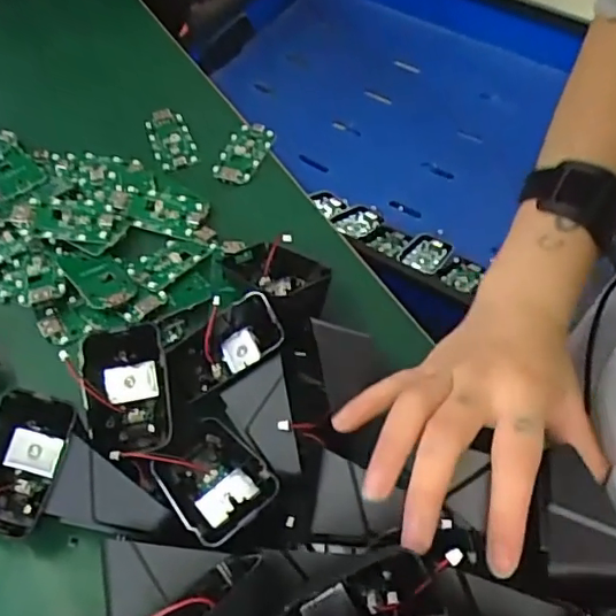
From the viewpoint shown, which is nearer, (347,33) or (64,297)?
(64,297)

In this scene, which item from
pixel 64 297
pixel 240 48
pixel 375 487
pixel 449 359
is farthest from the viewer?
pixel 240 48

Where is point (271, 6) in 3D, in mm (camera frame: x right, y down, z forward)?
(-58, -487, 1030)

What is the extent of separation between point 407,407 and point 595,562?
0.332 ft

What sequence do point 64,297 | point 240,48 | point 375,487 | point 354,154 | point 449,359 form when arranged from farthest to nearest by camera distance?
point 240,48 → point 354,154 → point 64,297 → point 449,359 → point 375,487

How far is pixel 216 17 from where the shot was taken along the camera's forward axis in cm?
104.0

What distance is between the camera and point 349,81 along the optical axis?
902mm

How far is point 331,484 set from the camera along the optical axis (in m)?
0.300

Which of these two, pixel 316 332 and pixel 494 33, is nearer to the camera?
pixel 316 332

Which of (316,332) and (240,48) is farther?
(240,48)

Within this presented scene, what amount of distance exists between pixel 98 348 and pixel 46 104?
0.435 m

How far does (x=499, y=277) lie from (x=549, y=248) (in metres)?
0.032

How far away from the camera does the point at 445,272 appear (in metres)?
0.670

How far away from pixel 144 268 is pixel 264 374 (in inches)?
5.23

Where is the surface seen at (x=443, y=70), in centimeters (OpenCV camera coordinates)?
(19.0, -33.3, 89.6)

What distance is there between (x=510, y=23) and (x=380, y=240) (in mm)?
387

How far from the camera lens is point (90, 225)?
428 millimetres

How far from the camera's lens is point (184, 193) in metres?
0.454

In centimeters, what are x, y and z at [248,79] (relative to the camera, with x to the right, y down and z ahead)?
(-8.7, -33.6, 93.9)

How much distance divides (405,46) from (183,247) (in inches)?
25.14

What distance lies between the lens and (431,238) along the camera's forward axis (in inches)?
28.10

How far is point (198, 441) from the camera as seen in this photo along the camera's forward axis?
0.345m

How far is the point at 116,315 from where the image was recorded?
0.393 meters
